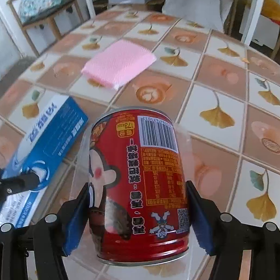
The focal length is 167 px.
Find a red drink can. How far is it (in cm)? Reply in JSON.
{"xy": [139, 182], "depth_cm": 7.9}
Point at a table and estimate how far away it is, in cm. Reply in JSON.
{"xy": [220, 79], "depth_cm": 24.8}
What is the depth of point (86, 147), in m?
0.210
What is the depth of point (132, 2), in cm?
84.8
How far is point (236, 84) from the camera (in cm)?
24.1
